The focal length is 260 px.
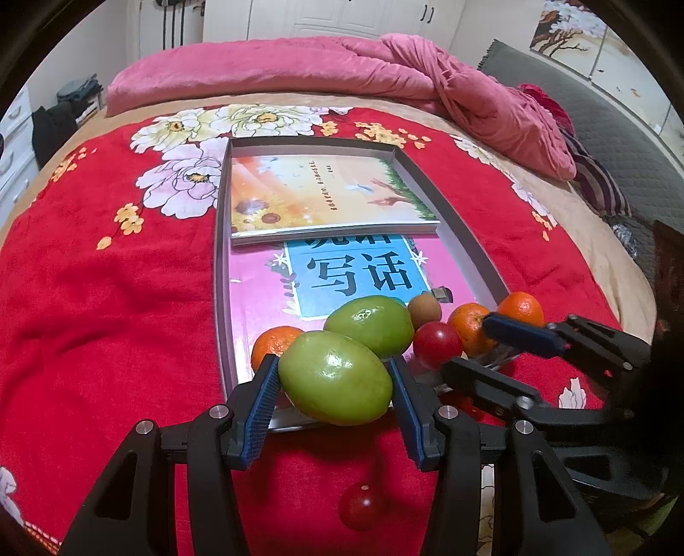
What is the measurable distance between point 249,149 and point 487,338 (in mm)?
310

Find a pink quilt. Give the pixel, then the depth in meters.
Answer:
(342,69), 0.492 meters

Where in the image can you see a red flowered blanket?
(107, 300)

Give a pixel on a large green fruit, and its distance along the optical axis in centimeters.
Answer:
(336, 379), 9.7 centimeters

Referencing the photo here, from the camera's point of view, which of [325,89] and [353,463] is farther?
[325,89]

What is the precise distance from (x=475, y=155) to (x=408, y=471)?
1.685 feet

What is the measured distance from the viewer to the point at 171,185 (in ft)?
0.733

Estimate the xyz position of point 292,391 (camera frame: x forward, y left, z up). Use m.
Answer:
(0.101, 0.018, -0.040)

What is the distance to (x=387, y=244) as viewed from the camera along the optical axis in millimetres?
237

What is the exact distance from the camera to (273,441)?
132 millimetres

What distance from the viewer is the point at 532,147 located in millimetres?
506

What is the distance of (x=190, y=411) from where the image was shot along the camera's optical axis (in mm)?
130

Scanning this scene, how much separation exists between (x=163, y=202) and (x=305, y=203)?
0.144 meters

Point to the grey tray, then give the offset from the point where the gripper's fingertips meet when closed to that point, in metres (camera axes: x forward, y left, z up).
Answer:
(220, 257), offset (0.042, 0.082, 0.060)

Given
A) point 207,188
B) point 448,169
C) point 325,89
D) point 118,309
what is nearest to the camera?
point 118,309

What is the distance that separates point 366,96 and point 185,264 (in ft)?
2.204

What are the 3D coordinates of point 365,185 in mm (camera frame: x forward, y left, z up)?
(277, -32, 120)

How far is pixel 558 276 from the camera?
0.902 feet

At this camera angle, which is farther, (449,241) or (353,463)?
(449,241)

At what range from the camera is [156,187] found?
0.712ft

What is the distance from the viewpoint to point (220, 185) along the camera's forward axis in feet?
0.669
